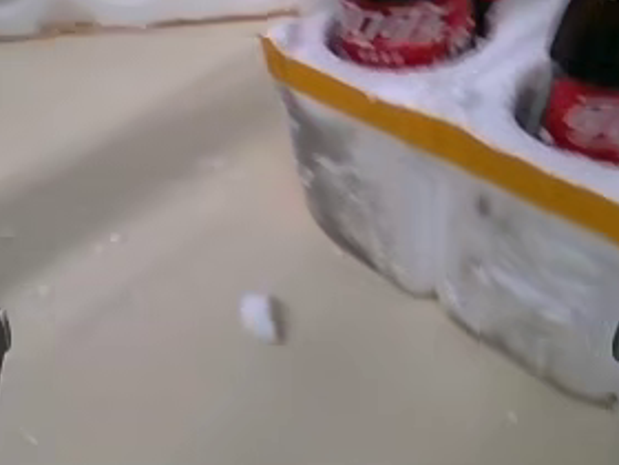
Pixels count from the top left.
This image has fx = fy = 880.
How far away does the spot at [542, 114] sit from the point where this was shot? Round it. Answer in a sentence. That's 30 cm.
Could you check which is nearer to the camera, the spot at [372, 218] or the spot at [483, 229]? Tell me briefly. Looks like the spot at [483, 229].
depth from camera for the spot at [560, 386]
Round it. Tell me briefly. Roughly 33 cm from the viewpoint.
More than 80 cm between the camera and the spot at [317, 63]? No.
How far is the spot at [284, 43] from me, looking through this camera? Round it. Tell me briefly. Roughly 34 cm from the viewpoint.
